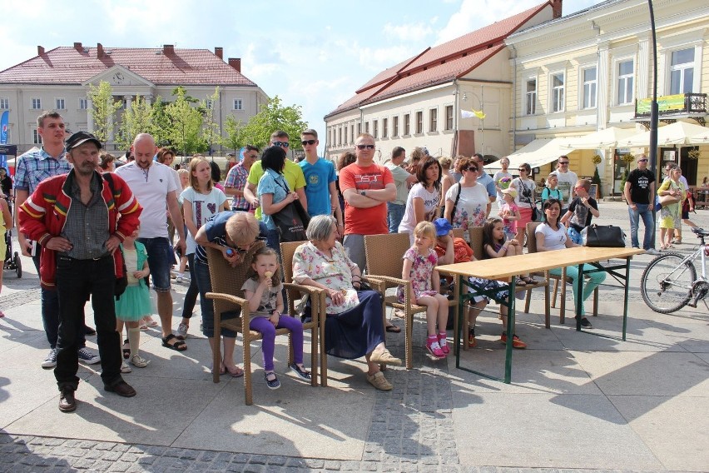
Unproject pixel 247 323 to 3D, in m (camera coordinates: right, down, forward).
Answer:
(-0.74, 0.60, 4.47)

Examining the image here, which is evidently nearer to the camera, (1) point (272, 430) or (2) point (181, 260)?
(1) point (272, 430)

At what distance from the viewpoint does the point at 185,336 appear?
6.14 metres

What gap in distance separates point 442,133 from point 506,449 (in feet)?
133

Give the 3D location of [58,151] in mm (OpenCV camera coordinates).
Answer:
(-2501, -714, 5453)

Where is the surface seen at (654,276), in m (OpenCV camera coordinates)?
(3.51, 0.46, 7.55)

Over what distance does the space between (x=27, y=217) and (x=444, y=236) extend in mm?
3541

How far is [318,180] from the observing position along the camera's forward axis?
22.9ft

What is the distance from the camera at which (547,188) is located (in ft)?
35.4

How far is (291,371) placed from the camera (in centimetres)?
525

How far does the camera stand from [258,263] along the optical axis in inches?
189

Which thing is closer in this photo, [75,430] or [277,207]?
[75,430]

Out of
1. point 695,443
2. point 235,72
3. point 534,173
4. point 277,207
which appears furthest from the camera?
point 235,72

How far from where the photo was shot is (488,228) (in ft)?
22.1

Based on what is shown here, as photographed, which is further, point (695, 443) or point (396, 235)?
point (396, 235)

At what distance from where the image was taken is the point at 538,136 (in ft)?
124

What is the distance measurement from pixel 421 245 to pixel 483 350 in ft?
3.73

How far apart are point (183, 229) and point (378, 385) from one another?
2.43 meters

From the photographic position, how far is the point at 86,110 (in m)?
71.2

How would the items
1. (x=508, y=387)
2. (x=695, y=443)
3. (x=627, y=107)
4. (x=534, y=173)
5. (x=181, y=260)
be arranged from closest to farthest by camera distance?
(x=695, y=443), (x=508, y=387), (x=181, y=260), (x=627, y=107), (x=534, y=173)

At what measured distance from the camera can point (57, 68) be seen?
73.9 metres

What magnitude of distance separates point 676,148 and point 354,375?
89.4 ft

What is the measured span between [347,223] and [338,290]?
158 cm
